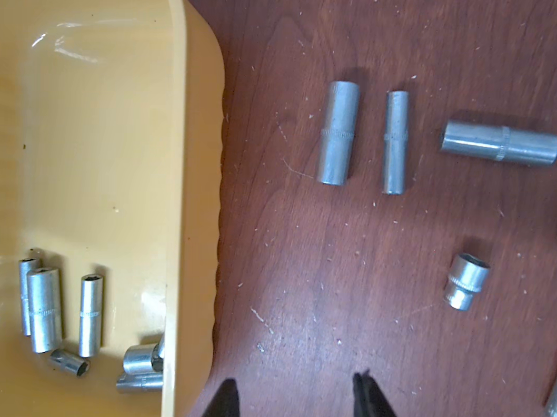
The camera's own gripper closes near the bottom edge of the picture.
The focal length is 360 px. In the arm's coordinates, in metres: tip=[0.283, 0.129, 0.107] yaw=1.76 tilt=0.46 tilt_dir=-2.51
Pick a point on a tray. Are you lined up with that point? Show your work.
Tray: pixel (190, 69)
Going straight down, the gripper lands at: (344, 291)
Offset right in the picture ≈ -0.056 m
Offset up in the picture ≈ 0.096 m
Picture right, in the arm's axes = (cos(yaw), sin(yaw)) = (cos(1.76), sin(1.76)) = (-0.188, 0.982)
Picture up, in the arm's axes = (-sin(yaw), cos(yaw)) = (-0.982, -0.188)
Move = offset right × picture right + offset up × picture up = -0.056 × (-0.188, 0.982) + 0.096 × (-0.982, -0.188) = (-0.084, -0.073) m
Goal = tip + move = (0.283, 0.129) + (-0.084, -0.073) = (0.199, 0.056) m
Length of the move = √((-0.084)² + (-0.073)²) = 0.111 m
Lined up (within 0.02 m)? 0.111 ≥ 0.02, so no
